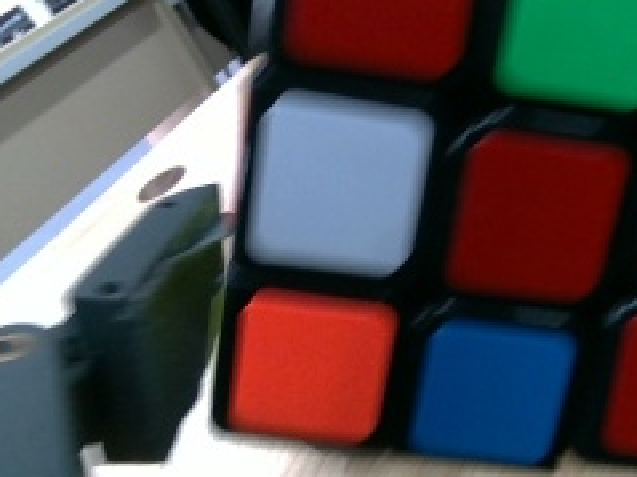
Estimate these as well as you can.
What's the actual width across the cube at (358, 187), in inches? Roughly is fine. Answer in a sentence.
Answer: To fit around the cube at (358, 187), the fingers should spread 1 in.
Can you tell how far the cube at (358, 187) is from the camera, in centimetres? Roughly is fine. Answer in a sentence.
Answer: The estimated depth of the cube at (358, 187) from the camera is 8 cm.
